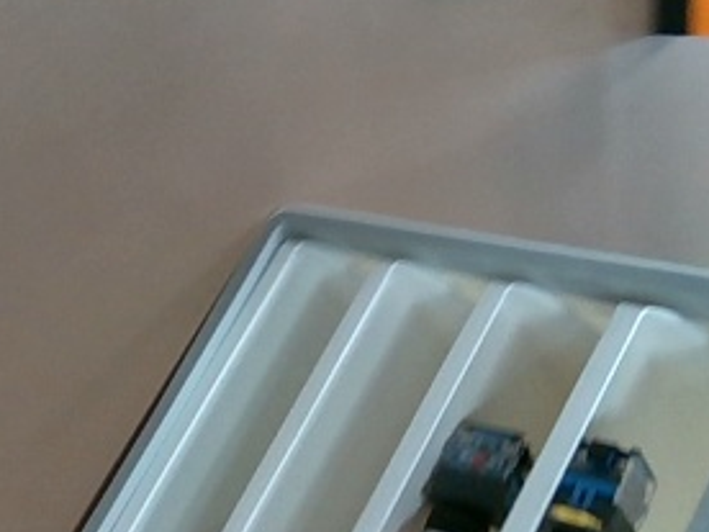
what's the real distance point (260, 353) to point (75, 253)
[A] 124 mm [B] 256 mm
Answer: A
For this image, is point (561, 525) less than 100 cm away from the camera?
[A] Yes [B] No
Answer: A
